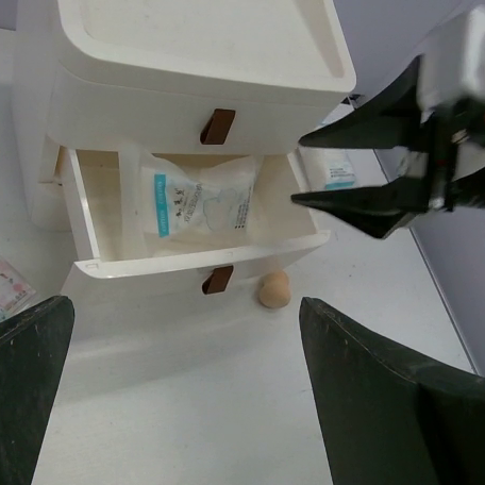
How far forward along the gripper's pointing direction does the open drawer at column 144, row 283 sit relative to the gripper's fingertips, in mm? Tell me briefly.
Around 128 mm to go.

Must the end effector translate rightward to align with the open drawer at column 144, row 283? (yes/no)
no

